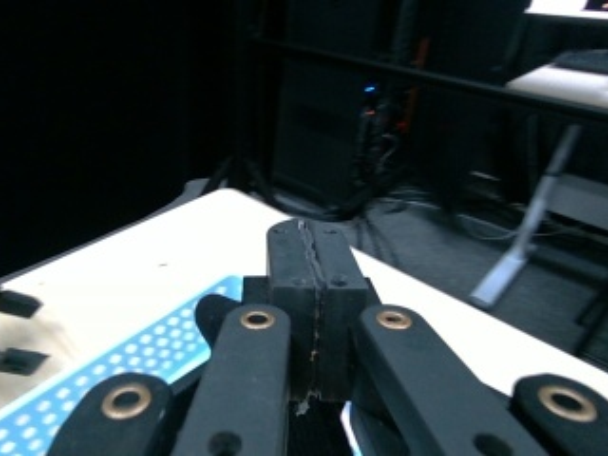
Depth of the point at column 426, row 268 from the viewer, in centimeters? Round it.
164 cm.

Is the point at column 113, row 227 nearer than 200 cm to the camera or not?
Yes.

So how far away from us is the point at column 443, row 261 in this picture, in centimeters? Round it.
169 cm.

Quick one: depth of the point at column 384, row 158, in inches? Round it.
85 in.

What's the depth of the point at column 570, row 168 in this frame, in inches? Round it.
68 in.

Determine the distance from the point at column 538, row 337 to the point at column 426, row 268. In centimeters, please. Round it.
42 cm.

